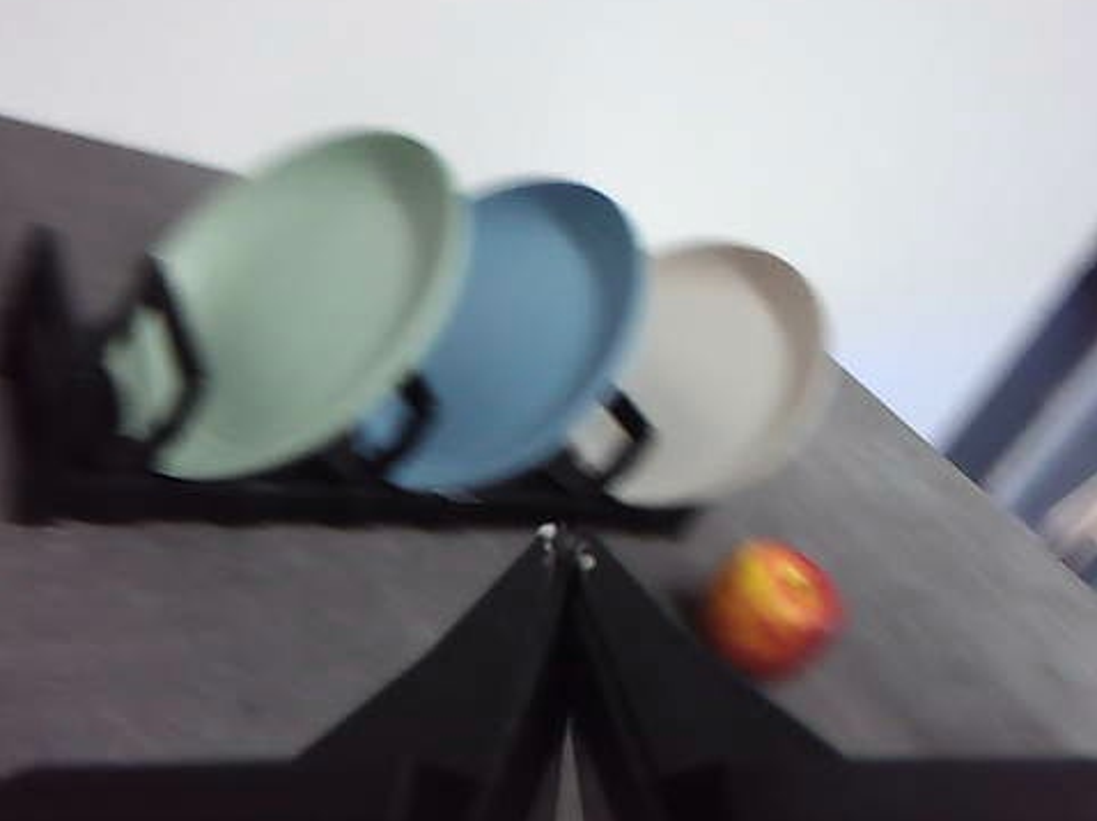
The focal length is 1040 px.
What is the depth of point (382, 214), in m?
0.523
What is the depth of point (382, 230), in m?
0.517
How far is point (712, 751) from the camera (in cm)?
7.9
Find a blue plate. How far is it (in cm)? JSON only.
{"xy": [531, 349], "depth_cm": 55.8}
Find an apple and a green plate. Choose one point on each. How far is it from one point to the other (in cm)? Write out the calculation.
Apple: at (769, 608), depth ≈ 55.1 cm
Green plate: at (310, 276), depth ≈ 52.3 cm
Offset in the image plane ≈ 29.3 cm
Depth offset = 55.1 - 52.3 = 2.8 cm
Total distance = sqrt(offset in the image plane^2 + depth offset^2) = sqrt(29.3^2 + 2.8^2) = 29.4 cm
